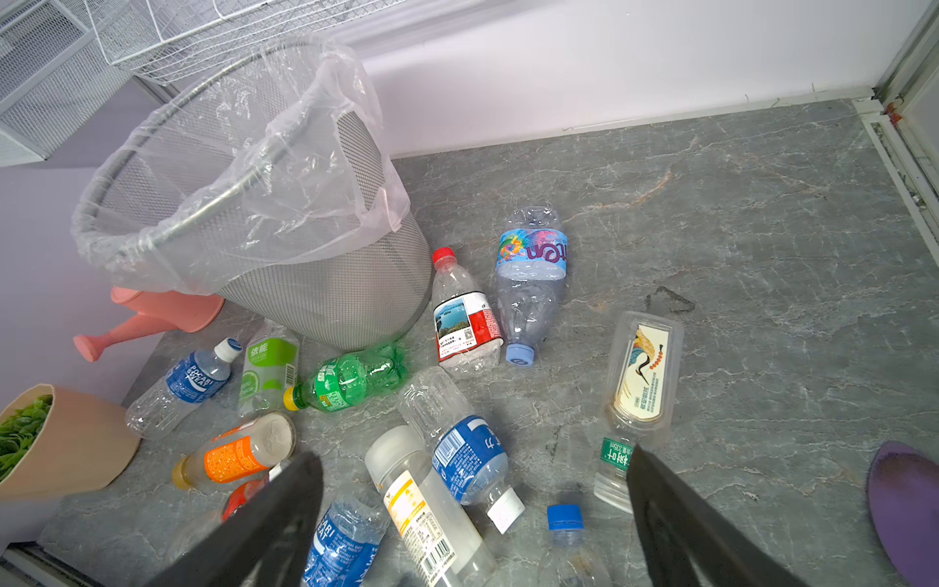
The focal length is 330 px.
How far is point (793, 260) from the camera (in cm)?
36.2
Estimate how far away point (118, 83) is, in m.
0.474
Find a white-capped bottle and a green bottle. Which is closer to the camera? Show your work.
White-capped bottle: at (448, 551), depth ≈ 28.2 cm
Green bottle: at (367, 373), depth ≈ 40.8 cm
Depths: 28.2 < 40.8
Answer: white-capped bottle
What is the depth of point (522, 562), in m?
0.309
